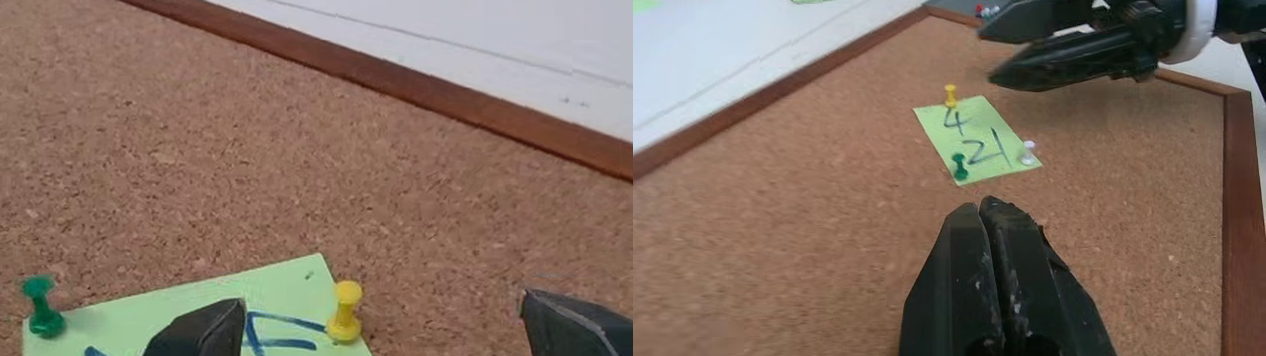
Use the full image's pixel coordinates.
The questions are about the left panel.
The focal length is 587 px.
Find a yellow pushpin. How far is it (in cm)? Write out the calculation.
Pixel: (346, 311)
Endpoints: (343, 344), (346, 281)
Size in the image = sqrt((346 - 343)^2 + (344 - 281)^2) = 63 px
Physical size ≈ 1.5 cm
Distance from the camera = focal length * physical size / size in the image = 587 * 1.5 / 63 = 14.0 cm
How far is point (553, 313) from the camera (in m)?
0.10
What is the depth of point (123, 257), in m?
0.16
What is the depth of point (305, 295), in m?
0.15
